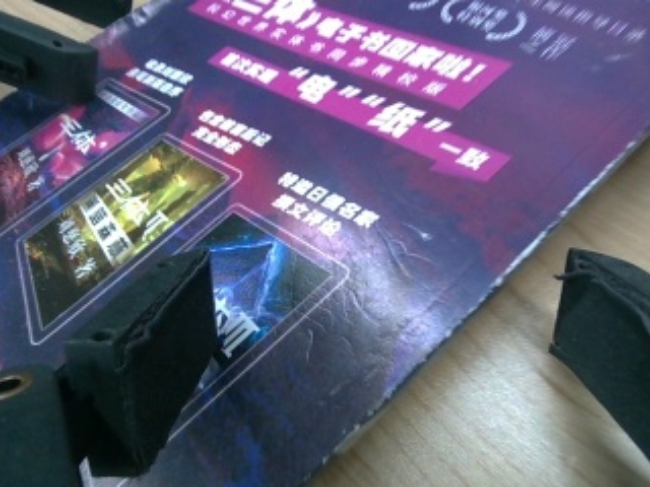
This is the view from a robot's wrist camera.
Guess how far the surface at 183,248 is from the lens. Give it in mm. Roughly is fine. Write numbers in words.
=> One hundred twenty-three millimetres.
Based on this photo, what's the distance between the surface at 604,55 and the surface at 21,151 (mm)? Roughly is fine. Write numbers in words.
=> One hundred ninety-five millimetres.
Need depth of the surface at 9,283 from the camera. Give it in mm. Roughly is fine. Write numbers in words.
=> One hundred thirty-one millimetres.
Give the depth of the surface at 21,151 relative to the camera. Give it in mm. Roughly is fine. Write numbers in words.
=> One hundred sixty-three millimetres.
How far back from the lens is the surface at 604,55 (mm)? Roughly is fine. Write numbers in words.
=> One hundred twenty-three millimetres.
how far away is the surface at 486,67 from the surface at 183,248
Give it in mm. Roughly is fine. Write numbers in words.
=> One hundred four millimetres.
Need depth of the surface at 482,126 from the camera. Give it in mm. Roughly is fine. Write numbers in words.
=> One hundred twenty millimetres.
Roughly how far is the surface at 482,126 from the surface at 9,283 in the actual scene (mm)? Roughly is fine. Write numbers in words.
=> One hundred forty-two millimetres.
